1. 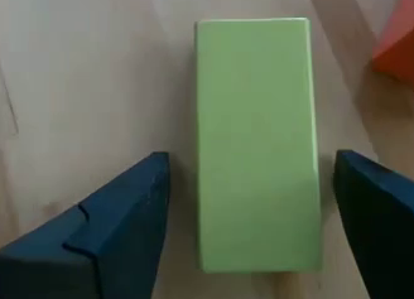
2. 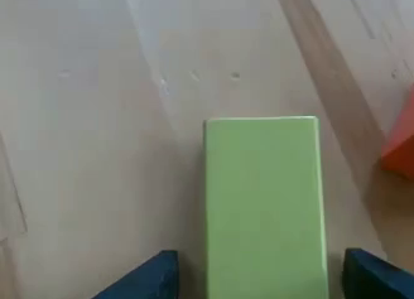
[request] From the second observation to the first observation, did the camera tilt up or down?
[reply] down
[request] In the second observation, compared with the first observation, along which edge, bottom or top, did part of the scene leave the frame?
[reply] bottom
